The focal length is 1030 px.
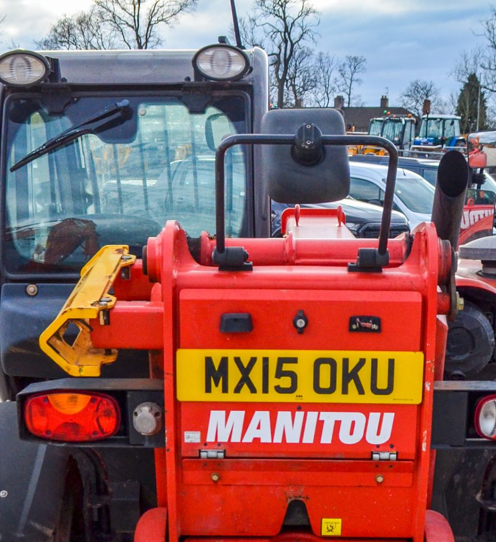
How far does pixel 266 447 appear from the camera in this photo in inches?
101

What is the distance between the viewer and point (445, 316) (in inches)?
114

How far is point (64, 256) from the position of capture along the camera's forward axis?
4.64 metres

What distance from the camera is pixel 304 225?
4513 mm

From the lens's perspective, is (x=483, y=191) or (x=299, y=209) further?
(x=483, y=191)

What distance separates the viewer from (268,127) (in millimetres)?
3064

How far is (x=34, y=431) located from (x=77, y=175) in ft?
7.18

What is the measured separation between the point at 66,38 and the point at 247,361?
55.8 m

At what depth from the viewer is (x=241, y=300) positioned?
8.25 feet

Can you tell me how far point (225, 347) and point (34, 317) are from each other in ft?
6.69

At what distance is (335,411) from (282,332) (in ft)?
0.78

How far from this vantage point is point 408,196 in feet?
50.9

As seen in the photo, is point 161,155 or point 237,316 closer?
point 237,316

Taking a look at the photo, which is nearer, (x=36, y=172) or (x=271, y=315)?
(x=271, y=315)

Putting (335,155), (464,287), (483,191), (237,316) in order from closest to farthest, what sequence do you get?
(237,316)
(335,155)
(464,287)
(483,191)

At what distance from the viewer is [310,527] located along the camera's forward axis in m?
2.68

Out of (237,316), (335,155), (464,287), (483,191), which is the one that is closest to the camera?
(237,316)

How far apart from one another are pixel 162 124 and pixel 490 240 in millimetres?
1546

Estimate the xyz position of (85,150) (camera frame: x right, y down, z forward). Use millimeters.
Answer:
(-717, -527, 4669)

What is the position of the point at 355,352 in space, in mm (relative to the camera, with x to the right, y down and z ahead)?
(264, 200, 2511)

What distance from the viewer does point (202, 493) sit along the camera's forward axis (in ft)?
8.61

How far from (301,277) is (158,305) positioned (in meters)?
0.37

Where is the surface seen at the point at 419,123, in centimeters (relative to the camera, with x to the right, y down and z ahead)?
(631, -537, 3820)
